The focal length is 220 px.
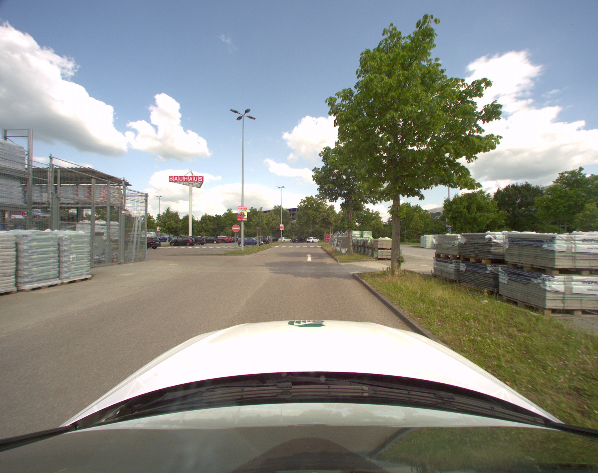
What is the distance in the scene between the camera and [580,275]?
12.7 ft

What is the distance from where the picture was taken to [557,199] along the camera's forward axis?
42.5 metres

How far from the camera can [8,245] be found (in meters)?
5.66

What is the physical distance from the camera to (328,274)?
8650 millimetres

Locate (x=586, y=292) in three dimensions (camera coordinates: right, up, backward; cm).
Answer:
(490, -98, -387)

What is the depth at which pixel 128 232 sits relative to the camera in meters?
12.3

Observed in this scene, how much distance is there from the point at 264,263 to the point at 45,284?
8014 millimetres

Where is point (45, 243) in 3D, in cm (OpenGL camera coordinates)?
(-737, -24, -639)

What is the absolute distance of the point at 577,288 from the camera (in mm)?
3883

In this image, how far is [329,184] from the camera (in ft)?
43.5

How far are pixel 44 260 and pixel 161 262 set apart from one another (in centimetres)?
664

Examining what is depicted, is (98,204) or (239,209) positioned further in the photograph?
(239,209)

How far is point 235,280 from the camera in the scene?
759cm

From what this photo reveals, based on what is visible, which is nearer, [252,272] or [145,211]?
[252,272]

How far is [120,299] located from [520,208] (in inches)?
3467

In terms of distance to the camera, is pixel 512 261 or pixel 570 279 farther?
pixel 512 261

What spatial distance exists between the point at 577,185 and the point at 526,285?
201 ft

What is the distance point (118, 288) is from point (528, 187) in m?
91.8

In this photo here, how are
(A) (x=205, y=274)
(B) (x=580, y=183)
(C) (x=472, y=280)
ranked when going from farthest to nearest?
(B) (x=580, y=183)
(A) (x=205, y=274)
(C) (x=472, y=280)

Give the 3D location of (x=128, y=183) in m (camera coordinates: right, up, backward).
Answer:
(-10.50, 3.07, -13.44)

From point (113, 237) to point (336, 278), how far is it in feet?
43.6

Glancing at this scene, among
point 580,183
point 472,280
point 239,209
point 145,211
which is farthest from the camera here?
point 580,183

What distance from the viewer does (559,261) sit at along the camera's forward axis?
3840mm
